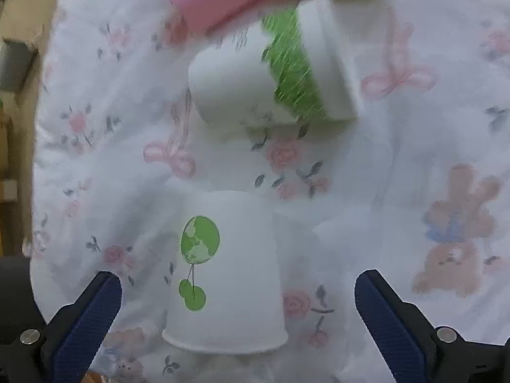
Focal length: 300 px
Looking at the white cup at x=227, y=290, how wide is it? Reply in plain English. About 5.3 cm across.
